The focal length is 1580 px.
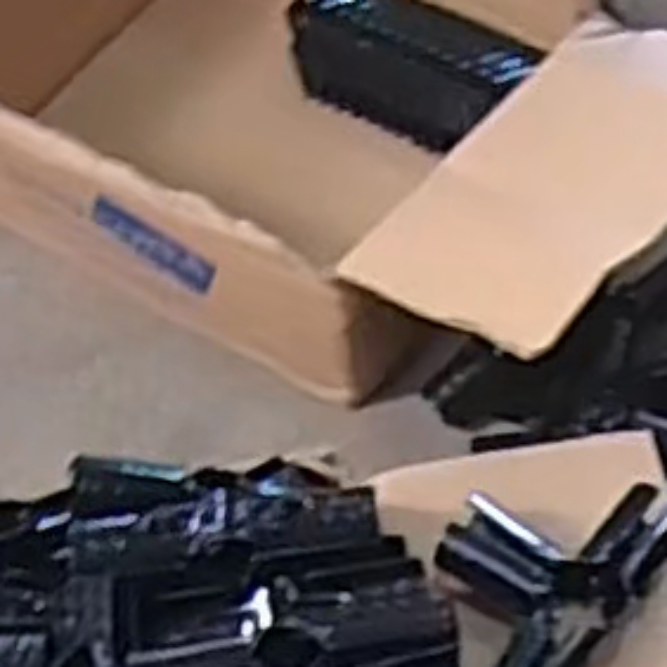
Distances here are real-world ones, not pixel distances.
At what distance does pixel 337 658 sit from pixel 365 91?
505 millimetres

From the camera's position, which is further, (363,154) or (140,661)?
(363,154)

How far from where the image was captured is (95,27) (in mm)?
1052

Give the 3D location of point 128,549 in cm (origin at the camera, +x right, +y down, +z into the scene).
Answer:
(-8.6, 9.1, 67.1)

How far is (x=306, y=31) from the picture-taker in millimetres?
1040

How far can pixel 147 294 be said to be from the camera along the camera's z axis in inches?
36.11

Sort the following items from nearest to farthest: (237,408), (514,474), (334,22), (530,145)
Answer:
(514,474)
(530,145)
(237,408)
(334,22)

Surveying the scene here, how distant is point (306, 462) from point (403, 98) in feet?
1.180

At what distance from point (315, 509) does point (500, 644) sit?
9.9 centimetres

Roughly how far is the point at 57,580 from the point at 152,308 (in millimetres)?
268

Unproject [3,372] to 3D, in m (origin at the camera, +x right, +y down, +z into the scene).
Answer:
(-0.199, 0.024, 0.977)

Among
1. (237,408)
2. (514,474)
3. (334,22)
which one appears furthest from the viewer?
(334,22)

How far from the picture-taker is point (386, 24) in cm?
103.9

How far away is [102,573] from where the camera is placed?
0.668 m

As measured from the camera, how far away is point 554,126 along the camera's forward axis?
82.4 cm

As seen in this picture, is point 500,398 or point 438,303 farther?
point 500,398

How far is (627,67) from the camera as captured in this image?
846 millimetres

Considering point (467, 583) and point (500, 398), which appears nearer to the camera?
point (467, 583)

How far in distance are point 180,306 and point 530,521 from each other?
302mm

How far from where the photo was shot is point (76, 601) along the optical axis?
668 millimetres

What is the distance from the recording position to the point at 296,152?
0.984 m

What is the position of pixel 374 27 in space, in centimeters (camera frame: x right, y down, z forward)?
(2.8, -19.9, 103.9)

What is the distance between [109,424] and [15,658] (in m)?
0.304
